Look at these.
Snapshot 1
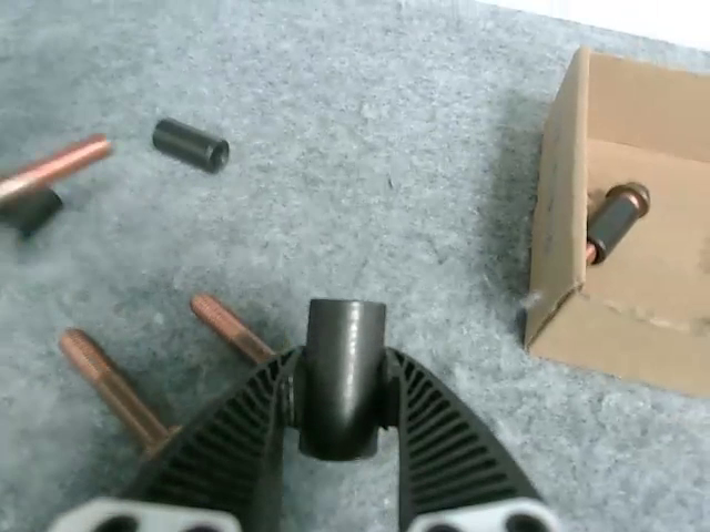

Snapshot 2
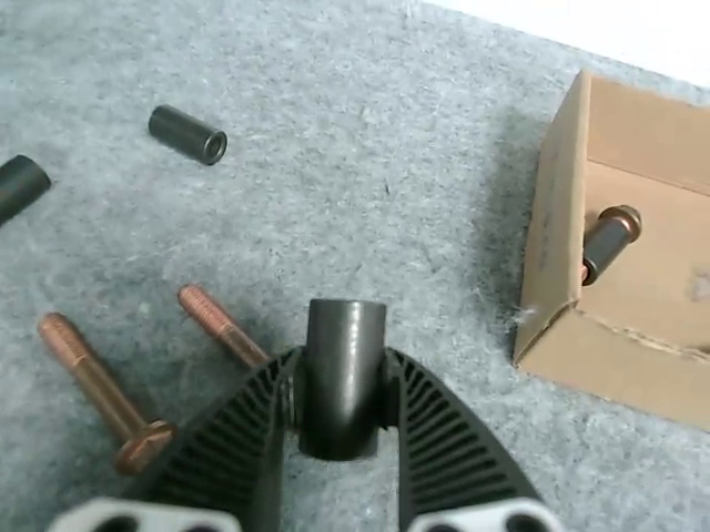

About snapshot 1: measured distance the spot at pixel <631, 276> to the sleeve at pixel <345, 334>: 169 millimeters.
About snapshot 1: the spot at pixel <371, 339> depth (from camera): 122 millimeters.
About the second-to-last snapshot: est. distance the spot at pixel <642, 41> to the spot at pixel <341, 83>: 229 millimeters.
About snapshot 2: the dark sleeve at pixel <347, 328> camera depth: 123 millimeters.
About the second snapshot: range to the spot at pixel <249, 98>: 284 millimeters.
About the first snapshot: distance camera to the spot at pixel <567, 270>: 173 millimeters.
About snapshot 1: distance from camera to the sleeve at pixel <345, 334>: 120 millimeters.
